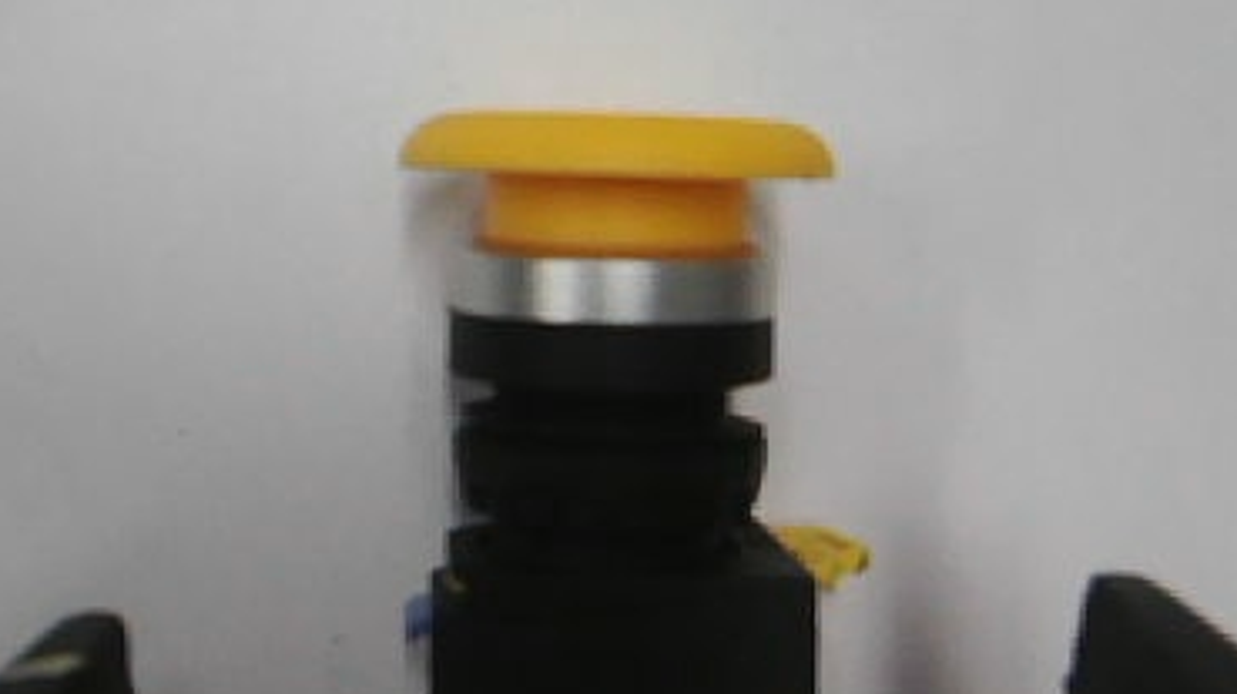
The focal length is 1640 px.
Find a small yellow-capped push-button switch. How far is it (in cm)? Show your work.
Pixel: (581, 179)
Edge pixels: (613, 256), (618, 116)
Apparent span = √((618 - 613)² + (256 - 116)²) = 140 px
Real span ≈ 1.1 cm
Distance from the camera = focal length · real span / apparent span = 1640 · 1.1 / 140 = 12.9 cm
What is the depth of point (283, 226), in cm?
15.3
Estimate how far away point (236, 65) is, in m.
0.15
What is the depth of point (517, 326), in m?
0.13
